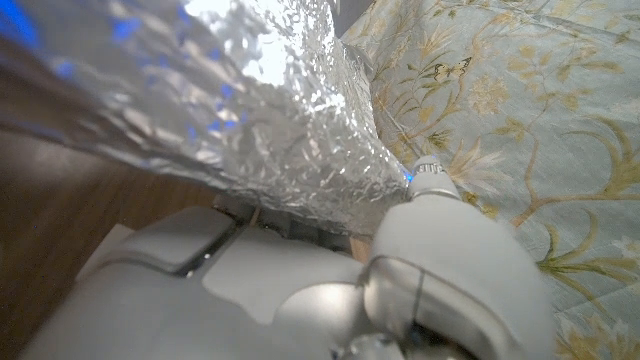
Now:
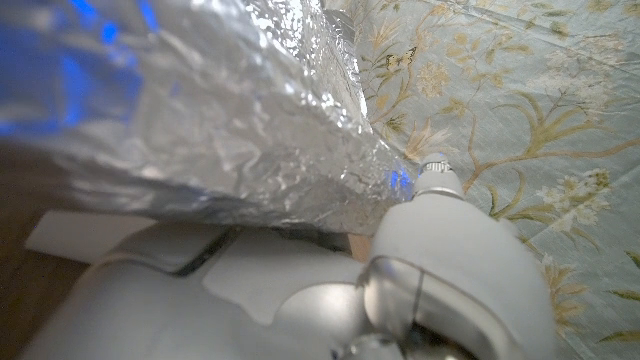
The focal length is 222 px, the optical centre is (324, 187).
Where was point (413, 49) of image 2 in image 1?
[467, 59]
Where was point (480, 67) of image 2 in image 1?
[549, 85]
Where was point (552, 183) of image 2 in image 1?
[637, 234]
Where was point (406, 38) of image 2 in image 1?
[460, 47]
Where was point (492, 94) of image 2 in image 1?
[562, 118]
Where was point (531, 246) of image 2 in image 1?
[599, 306]
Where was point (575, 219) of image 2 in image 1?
out of view
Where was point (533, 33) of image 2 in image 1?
[625, 49]
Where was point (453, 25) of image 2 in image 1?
[518, 36]
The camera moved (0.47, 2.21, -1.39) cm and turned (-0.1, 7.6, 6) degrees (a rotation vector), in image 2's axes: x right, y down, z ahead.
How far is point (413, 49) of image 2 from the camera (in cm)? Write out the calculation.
In image 1: (467, 59)
Lens distortion: small, but non-square pixels can throw off triangulation
Depth: about 57.9 cm
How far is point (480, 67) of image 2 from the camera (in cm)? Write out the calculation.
In image 1: (549, 85)
Lens distortion: small, but non-square pixels can throw off triangulation
Depth: about 47.2 cm
